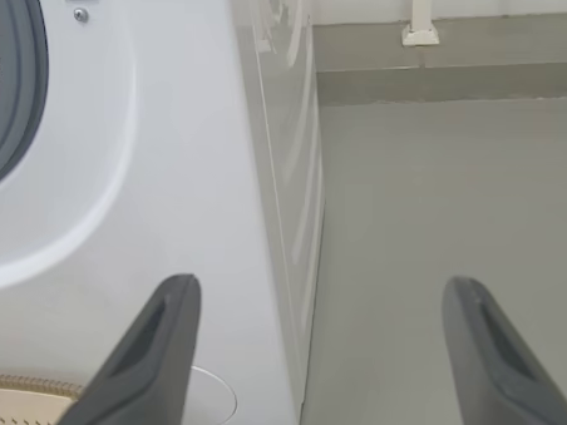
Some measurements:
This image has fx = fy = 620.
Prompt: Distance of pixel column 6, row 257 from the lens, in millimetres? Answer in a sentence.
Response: Pixel column 6, row 257 lies at roughly 495 millimeters from the camera.

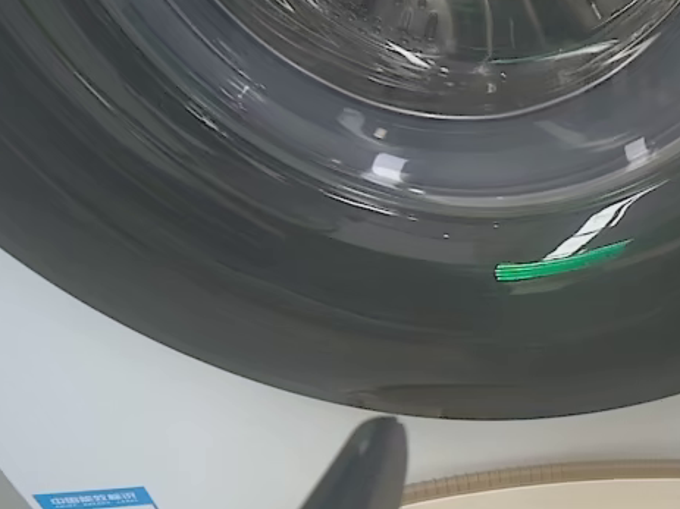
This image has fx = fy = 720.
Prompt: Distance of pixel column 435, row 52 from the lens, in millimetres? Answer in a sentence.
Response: Pixel column 435, row 52 lies at roughly 334 millimeters from the camera.

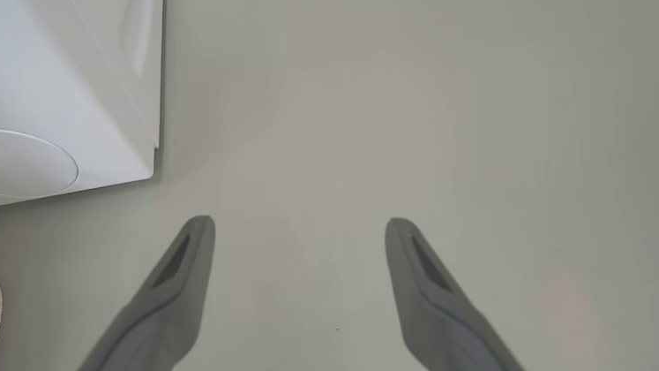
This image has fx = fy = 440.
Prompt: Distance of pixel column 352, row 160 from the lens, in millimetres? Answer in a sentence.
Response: Pixel column 352, row 160 lies at roughly 416 millimeters from the camera.

